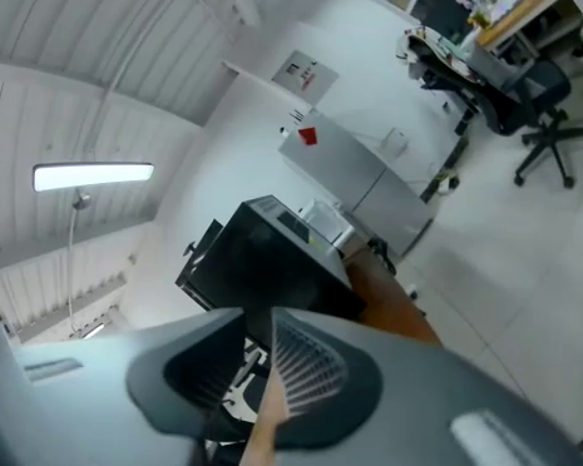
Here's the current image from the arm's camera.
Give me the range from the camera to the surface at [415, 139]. Approximately 1.70 metres
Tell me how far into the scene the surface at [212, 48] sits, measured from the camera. Approximately 1.41 metres
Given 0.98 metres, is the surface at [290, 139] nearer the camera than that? Nope
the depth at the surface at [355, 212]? Approximately 1.61 metres
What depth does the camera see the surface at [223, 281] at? Approximately 0.53 metres
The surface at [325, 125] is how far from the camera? Approximately 1.46 metres
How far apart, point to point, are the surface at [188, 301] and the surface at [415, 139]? Approximately 3.90 metres
